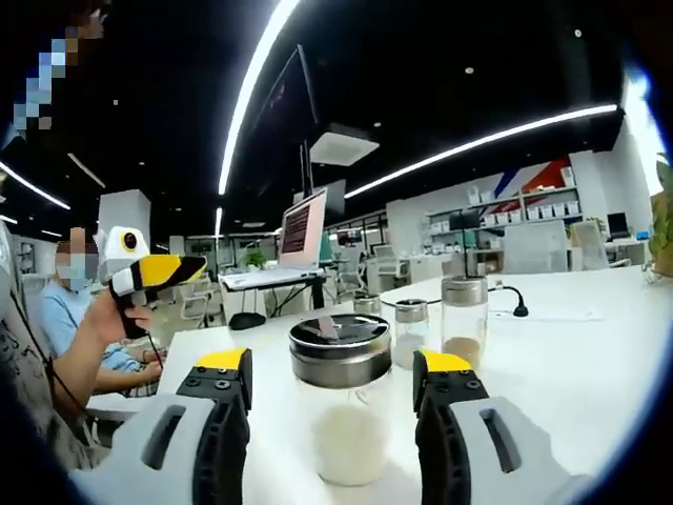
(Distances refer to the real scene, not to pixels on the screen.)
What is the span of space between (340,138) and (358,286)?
206.6 cm

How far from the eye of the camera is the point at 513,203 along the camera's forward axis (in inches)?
140.16

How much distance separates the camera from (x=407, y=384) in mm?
221

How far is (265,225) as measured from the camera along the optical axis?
207.16 inches

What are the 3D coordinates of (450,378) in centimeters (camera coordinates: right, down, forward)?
(4.8, 5.2, 7.1)

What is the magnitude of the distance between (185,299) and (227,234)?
3195 millimetres

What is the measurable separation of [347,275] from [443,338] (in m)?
2.609

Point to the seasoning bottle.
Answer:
(342,405)

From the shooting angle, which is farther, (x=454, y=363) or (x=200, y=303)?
(x=200, y=303)

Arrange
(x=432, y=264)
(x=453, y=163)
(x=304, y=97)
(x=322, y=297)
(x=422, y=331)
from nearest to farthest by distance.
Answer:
(x=422, y=331)
(x=304, y=97)
(x=322, y=297)
(x=432, y=264)
(x=453, y=163)

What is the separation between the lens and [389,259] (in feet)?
12.497

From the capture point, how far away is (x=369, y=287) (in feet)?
14.033

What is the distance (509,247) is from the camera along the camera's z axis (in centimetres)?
107.6

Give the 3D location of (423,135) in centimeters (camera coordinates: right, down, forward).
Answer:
(151.0, -196.7, 316.9)

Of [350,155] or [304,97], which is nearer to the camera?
[304,97]

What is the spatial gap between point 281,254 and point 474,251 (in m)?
4.712

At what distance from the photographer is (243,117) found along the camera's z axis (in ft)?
6.730

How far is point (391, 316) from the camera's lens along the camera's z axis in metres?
0.523
